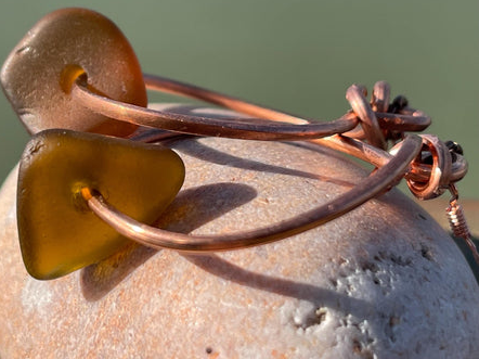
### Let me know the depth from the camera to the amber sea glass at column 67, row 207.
approximately 9.1 centimeters

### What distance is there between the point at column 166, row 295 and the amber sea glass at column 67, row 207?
approximately 1.1 centimeters

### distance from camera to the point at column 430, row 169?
approximately 9.6 centimeters

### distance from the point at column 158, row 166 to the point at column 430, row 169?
approximately 2.5 centimeters

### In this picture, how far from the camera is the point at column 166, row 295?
approximately 8.9 centimeters

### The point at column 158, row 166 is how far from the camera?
approximately 9.2 centimeters

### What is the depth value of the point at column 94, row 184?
approximately 9.1 centimeters

